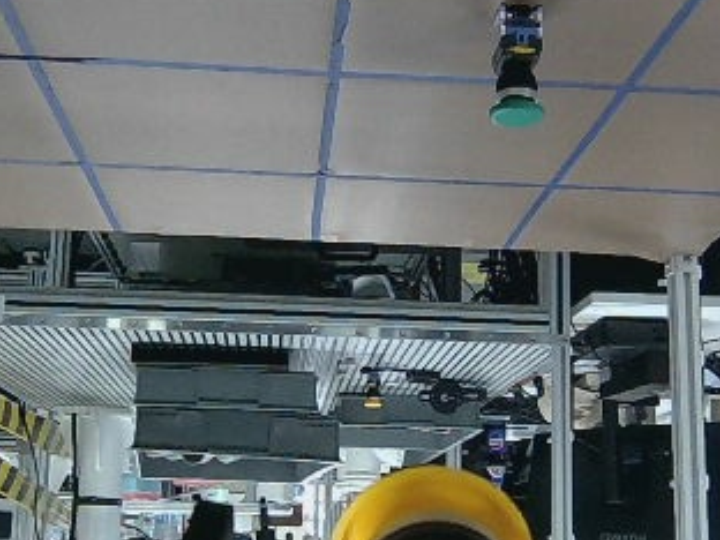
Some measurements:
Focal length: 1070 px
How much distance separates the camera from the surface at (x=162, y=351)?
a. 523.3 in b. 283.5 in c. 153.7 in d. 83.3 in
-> d
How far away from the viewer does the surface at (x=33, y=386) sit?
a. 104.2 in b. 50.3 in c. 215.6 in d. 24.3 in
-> a
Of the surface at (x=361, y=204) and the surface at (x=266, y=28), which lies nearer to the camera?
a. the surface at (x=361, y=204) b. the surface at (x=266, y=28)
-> b
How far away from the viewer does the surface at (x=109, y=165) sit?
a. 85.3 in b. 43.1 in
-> b
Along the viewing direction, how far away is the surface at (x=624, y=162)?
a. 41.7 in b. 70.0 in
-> a
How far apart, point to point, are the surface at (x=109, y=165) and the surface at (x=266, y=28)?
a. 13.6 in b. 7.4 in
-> a
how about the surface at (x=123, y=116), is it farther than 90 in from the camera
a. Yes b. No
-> b
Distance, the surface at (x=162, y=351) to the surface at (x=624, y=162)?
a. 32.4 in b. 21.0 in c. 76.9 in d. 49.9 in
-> d
